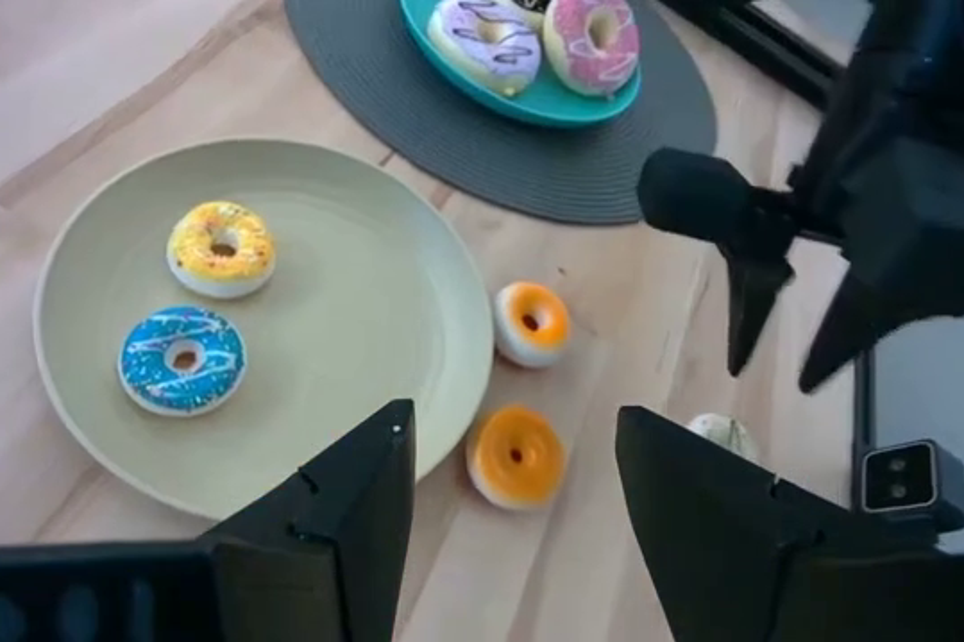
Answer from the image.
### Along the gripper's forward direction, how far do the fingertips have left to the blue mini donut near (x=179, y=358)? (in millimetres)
The blue mini donut near (x=179, y=358) is 128 mm ahead.

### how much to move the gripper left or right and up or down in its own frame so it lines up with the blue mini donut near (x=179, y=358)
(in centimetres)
To center the blue mini donut near (x=179, y=358) on the tool axis, the gripper moves 13.4 cm to the left and 4.0 cm down.

